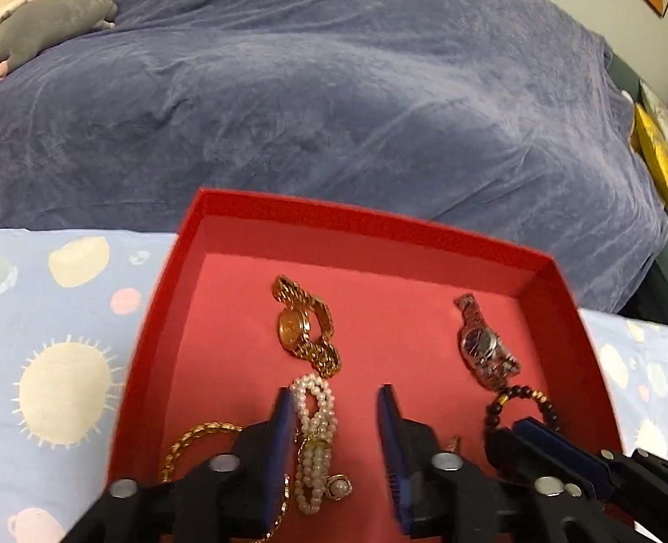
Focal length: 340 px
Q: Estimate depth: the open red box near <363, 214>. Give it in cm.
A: 18.9 cm.
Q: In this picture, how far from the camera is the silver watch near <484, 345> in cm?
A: 18.7 cm.
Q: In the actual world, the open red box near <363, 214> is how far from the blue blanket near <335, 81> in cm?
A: 45.8 cm.
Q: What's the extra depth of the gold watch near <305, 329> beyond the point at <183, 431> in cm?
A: 3.7 cm.
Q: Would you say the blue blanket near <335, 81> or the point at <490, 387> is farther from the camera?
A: The blue blanket near <335, 81>.
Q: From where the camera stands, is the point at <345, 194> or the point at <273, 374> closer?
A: The point at <273, 374>.
